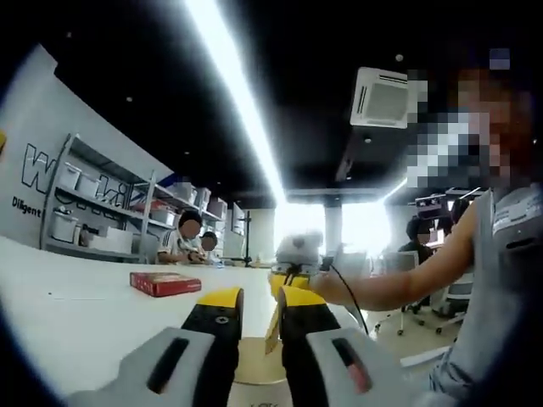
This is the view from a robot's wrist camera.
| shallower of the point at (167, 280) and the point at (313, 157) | the point at (167, 280) |
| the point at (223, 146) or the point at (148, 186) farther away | the point at (223, 146) |
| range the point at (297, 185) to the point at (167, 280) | 4.41 meters |
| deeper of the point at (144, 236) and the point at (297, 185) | the point at (297, 185) |
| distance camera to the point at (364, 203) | 4.73 meters |
